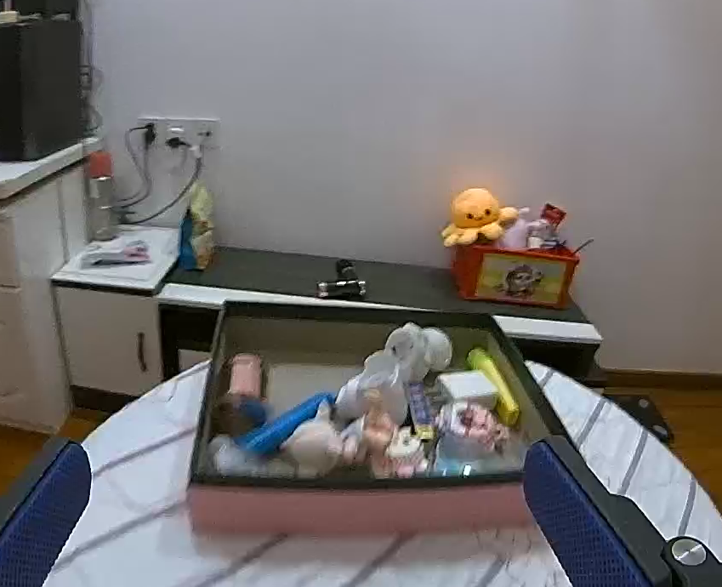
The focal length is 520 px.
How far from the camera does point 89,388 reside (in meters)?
1.334

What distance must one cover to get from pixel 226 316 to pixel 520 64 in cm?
125.6

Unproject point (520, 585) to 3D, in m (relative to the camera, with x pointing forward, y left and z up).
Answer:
(0.305, -0.113, -0.196)

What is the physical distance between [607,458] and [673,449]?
1424mm

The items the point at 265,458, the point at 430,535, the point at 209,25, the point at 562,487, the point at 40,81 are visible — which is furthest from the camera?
the point at 209,25

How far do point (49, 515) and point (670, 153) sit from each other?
1842 mm

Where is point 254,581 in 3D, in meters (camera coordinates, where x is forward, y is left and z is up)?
(0.287, 0.062, -0.180)

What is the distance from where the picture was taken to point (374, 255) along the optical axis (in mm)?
1589

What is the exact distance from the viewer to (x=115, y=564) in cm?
27.2

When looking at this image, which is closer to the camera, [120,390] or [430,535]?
[430,535]

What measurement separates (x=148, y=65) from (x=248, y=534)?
139.2 centimetres

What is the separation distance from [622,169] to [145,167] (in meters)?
1.474

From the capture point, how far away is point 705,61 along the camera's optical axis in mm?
1343

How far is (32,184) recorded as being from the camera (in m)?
1.057

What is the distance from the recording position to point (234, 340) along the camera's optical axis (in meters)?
0.506

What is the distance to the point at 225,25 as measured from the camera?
1.286m

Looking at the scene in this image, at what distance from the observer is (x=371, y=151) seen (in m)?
1.459

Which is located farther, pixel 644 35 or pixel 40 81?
pixel 644 35

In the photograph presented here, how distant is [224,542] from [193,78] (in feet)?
4.415

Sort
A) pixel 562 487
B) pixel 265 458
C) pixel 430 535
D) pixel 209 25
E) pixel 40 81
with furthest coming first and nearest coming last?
pixel 209 25, pixel 40 81, pixel 265 458, pixel 430 535, pixel 562 487

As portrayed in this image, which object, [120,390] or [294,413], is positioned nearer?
[294,413]

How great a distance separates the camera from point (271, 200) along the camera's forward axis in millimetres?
1506

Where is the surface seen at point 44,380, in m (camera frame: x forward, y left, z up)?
(1.179, 0.820, -0.233)
